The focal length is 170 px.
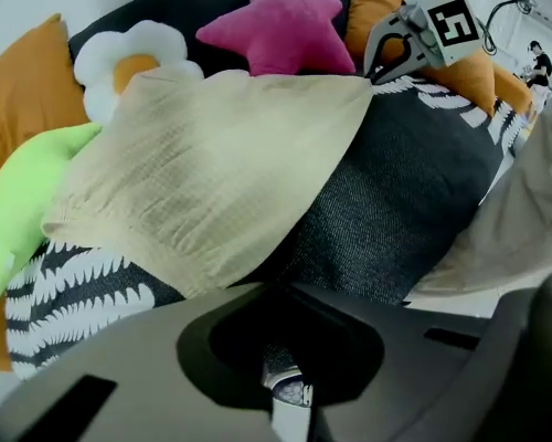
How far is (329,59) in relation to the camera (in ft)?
0.819

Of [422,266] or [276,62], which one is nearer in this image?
[422,266]

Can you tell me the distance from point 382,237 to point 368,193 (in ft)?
0.150

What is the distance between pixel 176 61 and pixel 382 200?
1.561ft

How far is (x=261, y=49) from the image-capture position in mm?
221

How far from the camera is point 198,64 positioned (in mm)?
263

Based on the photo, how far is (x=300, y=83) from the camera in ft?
0.669

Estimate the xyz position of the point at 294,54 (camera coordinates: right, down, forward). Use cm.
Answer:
(3.7, -31.7, 22.9)

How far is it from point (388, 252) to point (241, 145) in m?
0.175

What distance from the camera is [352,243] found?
5.46 inches

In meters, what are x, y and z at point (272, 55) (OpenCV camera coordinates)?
(-0.006, -0.308, 0.225)

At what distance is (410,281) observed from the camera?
12.7 cm

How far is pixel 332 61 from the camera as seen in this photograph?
0.255 meters

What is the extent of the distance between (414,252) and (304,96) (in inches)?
9.10

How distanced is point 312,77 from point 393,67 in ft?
0.454

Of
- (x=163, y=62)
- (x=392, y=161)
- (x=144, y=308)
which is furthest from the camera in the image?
(x=163, y=62)

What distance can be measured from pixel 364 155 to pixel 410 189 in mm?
65

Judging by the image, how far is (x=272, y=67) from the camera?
0.239 m

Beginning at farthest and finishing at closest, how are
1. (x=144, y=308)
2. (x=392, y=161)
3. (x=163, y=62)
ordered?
1. (x=163, y=62)
2. (x=392, y=161)
3. (x=144, y=308)

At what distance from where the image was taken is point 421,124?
192 millimetres

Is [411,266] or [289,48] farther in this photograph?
[289,48]

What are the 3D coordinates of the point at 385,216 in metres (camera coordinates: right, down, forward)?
(0.107, -0.003, 0.147)

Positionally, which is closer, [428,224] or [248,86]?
[428,224]
